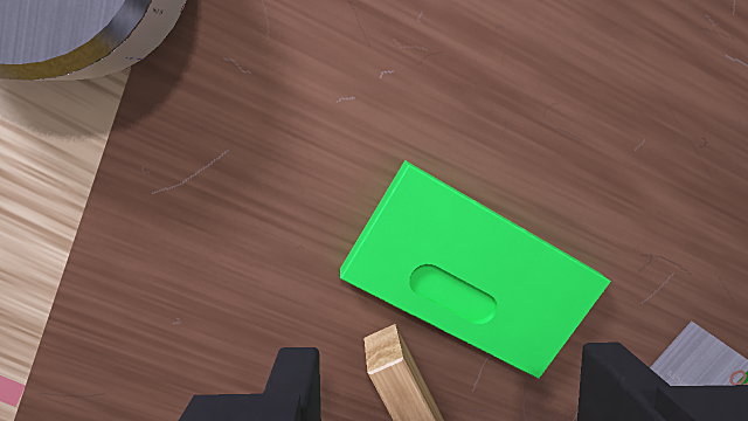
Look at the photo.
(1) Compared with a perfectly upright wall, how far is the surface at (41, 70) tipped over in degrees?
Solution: 45°
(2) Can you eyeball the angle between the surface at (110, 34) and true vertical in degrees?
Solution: 45°
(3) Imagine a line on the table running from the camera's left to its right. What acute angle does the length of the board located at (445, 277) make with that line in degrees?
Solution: 30°
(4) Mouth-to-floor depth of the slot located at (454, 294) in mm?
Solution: 3mm
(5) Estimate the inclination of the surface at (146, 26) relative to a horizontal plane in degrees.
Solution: 90°
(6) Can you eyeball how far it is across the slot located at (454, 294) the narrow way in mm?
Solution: 13mm
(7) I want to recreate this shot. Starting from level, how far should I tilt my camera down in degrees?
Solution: 74°
